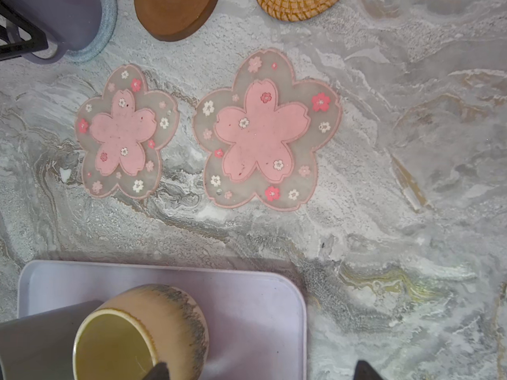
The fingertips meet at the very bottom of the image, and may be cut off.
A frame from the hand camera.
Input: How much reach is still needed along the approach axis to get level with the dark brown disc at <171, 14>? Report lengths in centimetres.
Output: 30.7 cm ahead.
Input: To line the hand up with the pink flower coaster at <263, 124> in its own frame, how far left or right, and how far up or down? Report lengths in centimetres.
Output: Shift 0.8 cm to the right and 5.0 cm up.
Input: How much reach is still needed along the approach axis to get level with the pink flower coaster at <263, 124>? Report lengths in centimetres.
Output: 22.2 cm ahead.
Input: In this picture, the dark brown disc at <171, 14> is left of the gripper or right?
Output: I'd say left.
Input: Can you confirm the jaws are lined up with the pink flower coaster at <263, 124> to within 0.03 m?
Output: no
